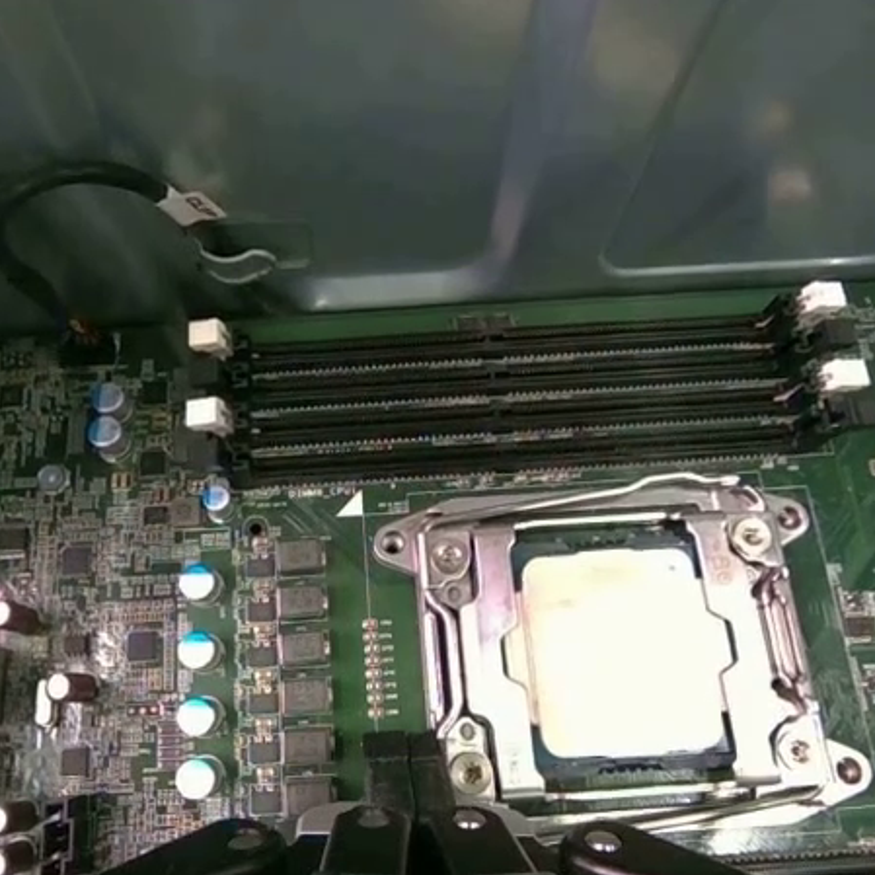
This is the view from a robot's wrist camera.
**Question:** What width must the gripper clear to close on the flat silver cpu at 616,644?
**Answer:** That'd be about 4.4 centimeters.

